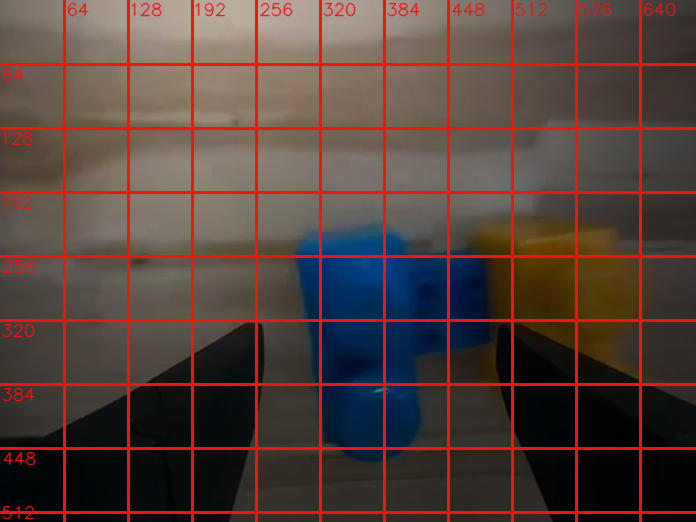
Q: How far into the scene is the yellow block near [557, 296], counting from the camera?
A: around 13.0 centimetres
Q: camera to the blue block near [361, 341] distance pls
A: around 12.8 centimetres
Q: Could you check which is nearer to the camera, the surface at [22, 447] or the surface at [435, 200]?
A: the surface at [22, 447]
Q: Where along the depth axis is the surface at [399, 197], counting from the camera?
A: around 17.4 centimetres
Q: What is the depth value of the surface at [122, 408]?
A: around 6.5 centimetres
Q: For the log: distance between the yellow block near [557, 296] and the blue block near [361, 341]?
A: around 5.6 centimetres
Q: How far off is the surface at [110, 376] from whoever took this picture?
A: around 18.1 centimetres
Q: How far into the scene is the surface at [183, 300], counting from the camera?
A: around 17.7 centimetres
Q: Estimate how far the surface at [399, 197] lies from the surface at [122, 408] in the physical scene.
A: around 12.8 centimetres
